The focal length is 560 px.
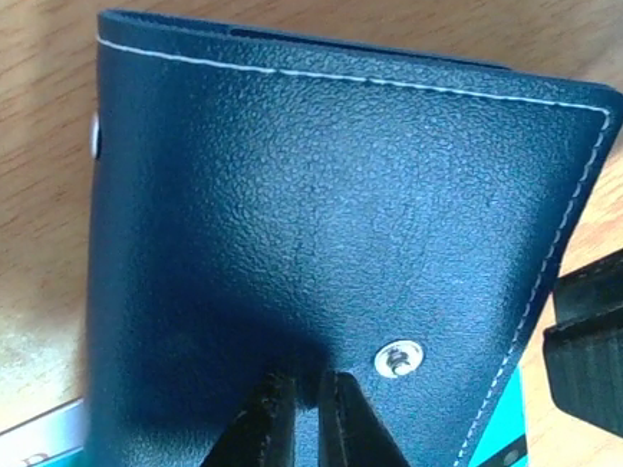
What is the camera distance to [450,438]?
11.3cm

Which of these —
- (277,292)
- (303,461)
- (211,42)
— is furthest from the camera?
(303,461)

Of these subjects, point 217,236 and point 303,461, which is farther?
point 303,461

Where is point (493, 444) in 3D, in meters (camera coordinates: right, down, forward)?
(0.053, 0.062, 0.168)

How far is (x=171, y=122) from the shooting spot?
67mm

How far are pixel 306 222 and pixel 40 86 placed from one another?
0.131ft

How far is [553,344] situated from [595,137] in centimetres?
3.5

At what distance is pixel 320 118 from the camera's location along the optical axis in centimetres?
7.0

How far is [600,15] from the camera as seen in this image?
110 mm

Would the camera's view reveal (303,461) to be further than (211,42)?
Yes

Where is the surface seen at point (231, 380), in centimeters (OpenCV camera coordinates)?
(-1.3, 2.3, 9.1)

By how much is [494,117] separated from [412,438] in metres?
0.06

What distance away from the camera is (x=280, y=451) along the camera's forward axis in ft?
0.24

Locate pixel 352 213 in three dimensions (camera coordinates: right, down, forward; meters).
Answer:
(0.006, -0.003, 0.080)

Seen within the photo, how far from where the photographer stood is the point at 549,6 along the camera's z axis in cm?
10.4

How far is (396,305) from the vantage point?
0.09 meters

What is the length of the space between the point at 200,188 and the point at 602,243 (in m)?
0.12

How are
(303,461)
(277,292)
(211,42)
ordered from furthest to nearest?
(303,461) > (277,292) > (211,42)

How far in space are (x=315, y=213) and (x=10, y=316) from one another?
0.05 meters

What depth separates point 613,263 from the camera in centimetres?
10.5

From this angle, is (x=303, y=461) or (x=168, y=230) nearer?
(x=168, y=230)

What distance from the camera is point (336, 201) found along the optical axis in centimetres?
7.8
